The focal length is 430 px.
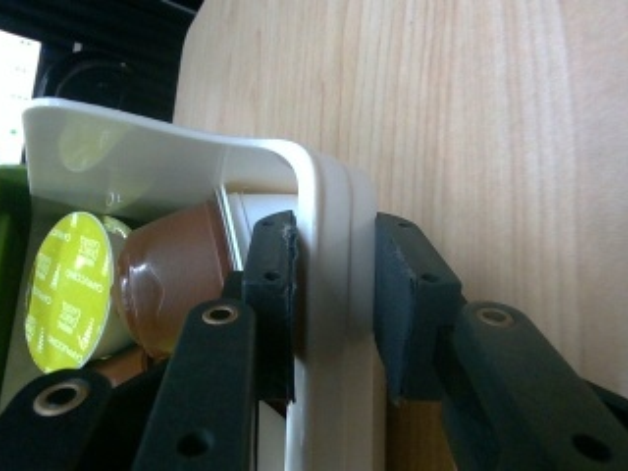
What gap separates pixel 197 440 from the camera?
0.05 metres

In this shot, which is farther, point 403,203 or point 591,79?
point 403,203

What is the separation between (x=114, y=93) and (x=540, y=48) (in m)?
0.96

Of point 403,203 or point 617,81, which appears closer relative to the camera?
point 617,81

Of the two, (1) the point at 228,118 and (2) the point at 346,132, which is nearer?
(2) the point at 346,132

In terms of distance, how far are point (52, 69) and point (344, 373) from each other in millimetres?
1012

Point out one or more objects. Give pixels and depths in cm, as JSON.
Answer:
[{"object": "lime-lidded brown capsule", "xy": [142, 279], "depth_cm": 9.8}]

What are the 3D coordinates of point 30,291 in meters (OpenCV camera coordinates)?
(-0.099, 0.019, 0.143)

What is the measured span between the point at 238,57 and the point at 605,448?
352mm

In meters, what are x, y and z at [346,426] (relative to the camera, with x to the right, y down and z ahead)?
(0.006, 0.039, 0.087)

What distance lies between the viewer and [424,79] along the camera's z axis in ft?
0.52

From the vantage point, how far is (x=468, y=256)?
0.430 feet

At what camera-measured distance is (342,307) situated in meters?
0.09

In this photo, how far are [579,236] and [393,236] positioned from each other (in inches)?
2.04

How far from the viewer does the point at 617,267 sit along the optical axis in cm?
9.8

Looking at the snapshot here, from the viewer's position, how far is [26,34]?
5.031 feet

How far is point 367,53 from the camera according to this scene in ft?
0.63

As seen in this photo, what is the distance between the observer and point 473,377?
61 mm
